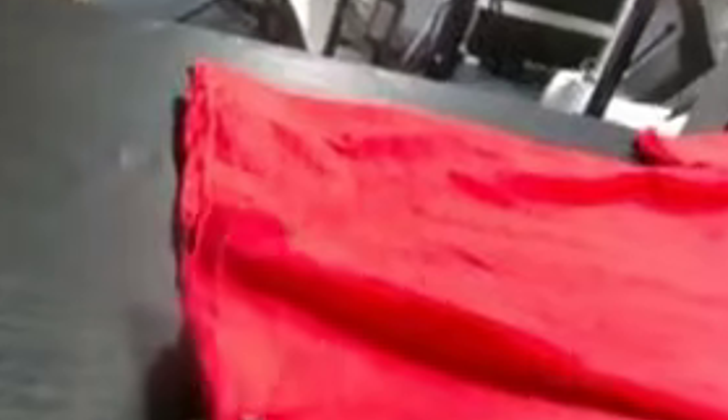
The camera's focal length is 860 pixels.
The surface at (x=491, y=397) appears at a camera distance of 29.0 centimetres.
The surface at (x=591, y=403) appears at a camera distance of 30.2 centimetres.
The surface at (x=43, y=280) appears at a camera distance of 27.5 centimetres.
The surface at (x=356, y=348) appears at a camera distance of 28.8 centimetres.
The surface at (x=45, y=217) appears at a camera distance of 30.8 centimetres.
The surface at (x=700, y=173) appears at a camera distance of 52.5 centimetres.
